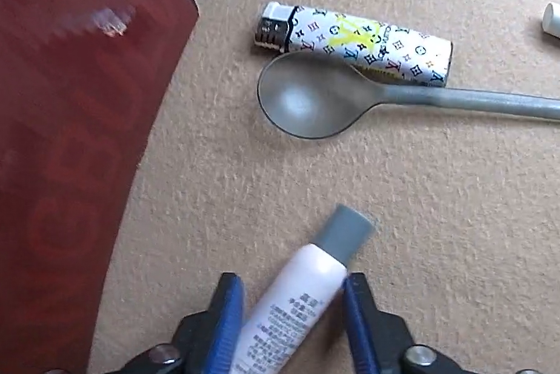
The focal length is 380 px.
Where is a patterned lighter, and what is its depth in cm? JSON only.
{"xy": [353, 44], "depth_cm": 14.0}
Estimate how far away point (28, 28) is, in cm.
8.0
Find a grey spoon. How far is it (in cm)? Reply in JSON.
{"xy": [411, 100], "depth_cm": 13.7}
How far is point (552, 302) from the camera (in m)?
0.114
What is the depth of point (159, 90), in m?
0.156
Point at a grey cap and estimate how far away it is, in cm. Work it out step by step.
Pixel: (344, 234)
Opposite edges: (329, 255), (359, 213)
Apparent span = sqrt((359 - 329)^2 + (255 - 213)^2) = 52 px
True span: about 1.8 cm
Distance = focal length * true span / apparent span = 380 * 1.8 / 52 = 13.2 cm
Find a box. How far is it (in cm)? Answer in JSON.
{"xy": [5, 154], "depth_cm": 8.6}
